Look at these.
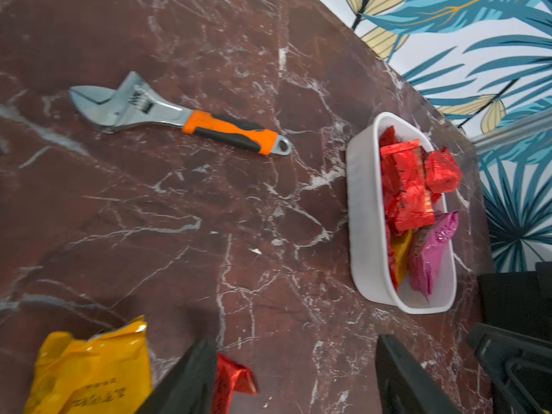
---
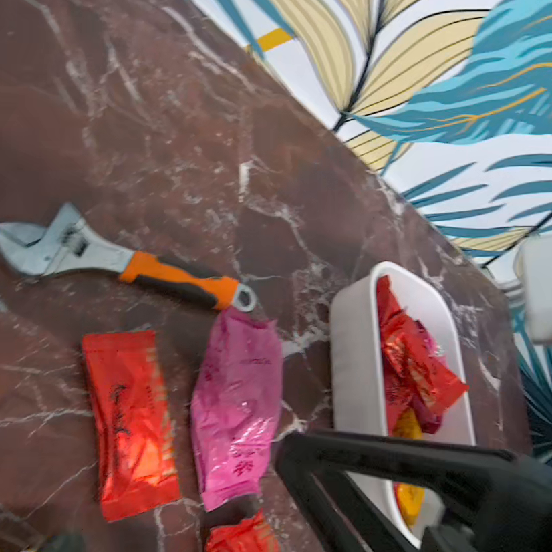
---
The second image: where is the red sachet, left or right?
Left
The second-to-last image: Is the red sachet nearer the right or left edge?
Right
